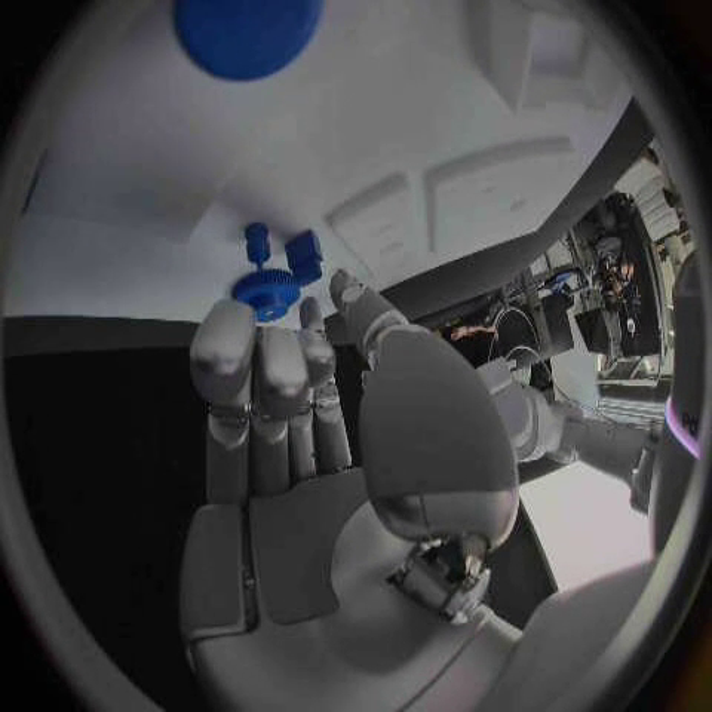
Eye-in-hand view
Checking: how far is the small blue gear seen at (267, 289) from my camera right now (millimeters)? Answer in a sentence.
The camera sees the small blue gear seen at (267, 289) at a depth of 145 mm.
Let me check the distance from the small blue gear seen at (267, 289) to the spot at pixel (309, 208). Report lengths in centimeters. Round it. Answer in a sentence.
The small blue gear seen at (267, 289) and the spot at pixel (309, 208) are 7 cm apart.
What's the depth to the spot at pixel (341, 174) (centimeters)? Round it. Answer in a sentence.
The camera sees the spot at pixel (341, 174) at a depth of 9 cm.
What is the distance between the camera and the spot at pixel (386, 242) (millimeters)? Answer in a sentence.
The spot at pixel (386, 242) has a depth from the camera of 147 mm.
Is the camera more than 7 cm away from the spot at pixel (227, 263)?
yes
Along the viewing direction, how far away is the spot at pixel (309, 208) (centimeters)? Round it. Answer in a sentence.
From where the picture was taken, the spot at pixel (309, 208) is about 10 cm away.
